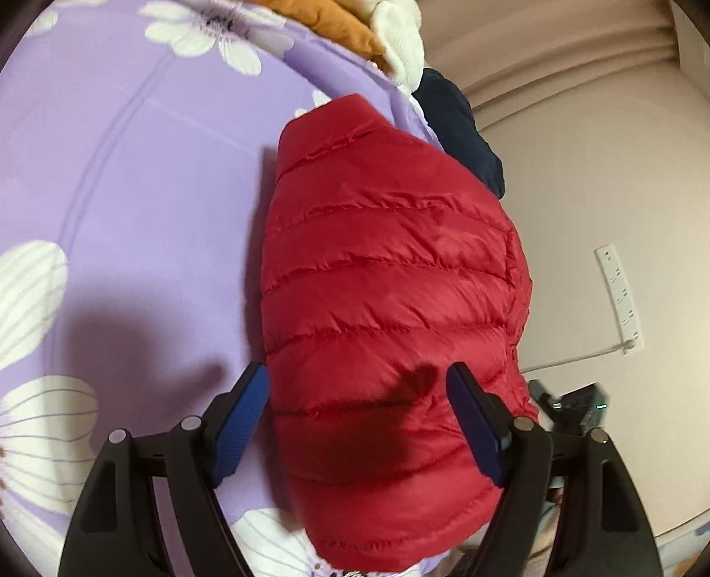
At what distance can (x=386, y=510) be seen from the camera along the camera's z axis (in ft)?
0.324

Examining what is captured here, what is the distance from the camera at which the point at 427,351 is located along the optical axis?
12.4 cm

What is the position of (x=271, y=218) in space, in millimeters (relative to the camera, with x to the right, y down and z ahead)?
(-56, -47, 182)

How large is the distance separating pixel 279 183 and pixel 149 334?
0.453ft

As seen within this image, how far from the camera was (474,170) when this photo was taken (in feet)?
1.725

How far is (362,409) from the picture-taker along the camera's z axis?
0.120 metres

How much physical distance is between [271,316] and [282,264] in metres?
0.030

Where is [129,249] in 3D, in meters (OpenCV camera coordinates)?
(-0.136, -0.024, 0.130)

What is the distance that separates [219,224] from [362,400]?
15.6cm

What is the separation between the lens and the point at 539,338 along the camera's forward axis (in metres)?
0.900

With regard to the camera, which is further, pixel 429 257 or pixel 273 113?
pixel 273 113

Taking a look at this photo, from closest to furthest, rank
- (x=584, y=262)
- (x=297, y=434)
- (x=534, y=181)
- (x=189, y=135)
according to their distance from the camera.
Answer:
(x=297, y=434), (x=189, y=135), (x=584, y=262), (x=534, y=181)

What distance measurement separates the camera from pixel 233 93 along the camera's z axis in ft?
0.750

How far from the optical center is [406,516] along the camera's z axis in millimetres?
98

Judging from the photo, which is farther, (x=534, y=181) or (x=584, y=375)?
(x=534, y=181)

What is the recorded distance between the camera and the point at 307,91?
1.092 feet

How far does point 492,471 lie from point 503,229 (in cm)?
14.4

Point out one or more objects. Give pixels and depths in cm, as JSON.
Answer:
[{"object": "purple floral bedsheet", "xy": [143, 184], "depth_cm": 14.4}, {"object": "red puffer jacket", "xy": [388, 323], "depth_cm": 12.9}]
